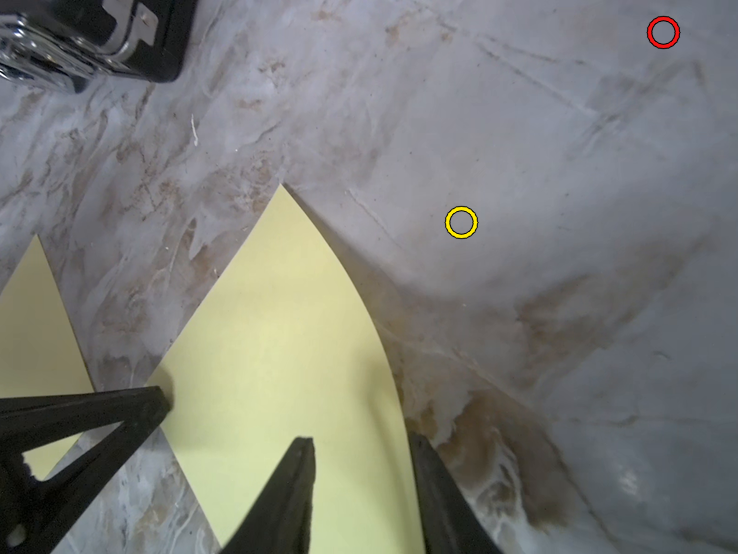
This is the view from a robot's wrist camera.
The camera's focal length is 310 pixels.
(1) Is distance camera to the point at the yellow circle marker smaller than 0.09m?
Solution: no
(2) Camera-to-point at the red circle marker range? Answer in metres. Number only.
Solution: 0.10
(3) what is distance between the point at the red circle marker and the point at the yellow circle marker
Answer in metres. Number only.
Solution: 0.08
